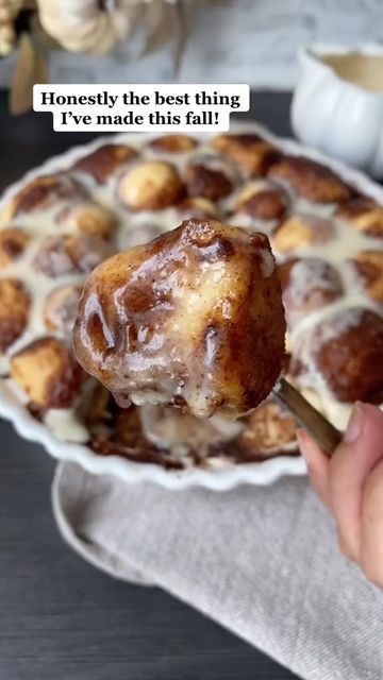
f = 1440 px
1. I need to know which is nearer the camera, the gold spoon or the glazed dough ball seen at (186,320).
The glazed dough ball
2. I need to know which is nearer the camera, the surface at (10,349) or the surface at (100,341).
The surface at (100,341)
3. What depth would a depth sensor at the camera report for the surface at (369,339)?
557 mm
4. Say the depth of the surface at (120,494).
551 mm
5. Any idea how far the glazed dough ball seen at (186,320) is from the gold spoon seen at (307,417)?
88 mm
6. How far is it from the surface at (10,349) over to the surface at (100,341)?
185 mm
